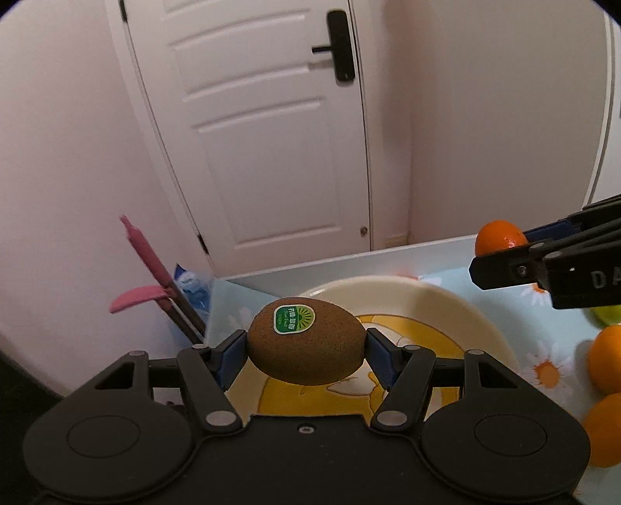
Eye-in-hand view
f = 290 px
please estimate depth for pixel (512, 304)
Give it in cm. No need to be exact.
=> Around 22 cm.
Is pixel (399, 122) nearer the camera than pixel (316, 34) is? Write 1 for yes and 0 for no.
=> 0
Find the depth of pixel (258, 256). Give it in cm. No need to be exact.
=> I'd estimate 136 cm.
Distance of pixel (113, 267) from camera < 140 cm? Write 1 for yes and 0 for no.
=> 1
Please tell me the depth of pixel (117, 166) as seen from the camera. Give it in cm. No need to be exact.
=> The camera is 73 cm from pixel (117, 166).
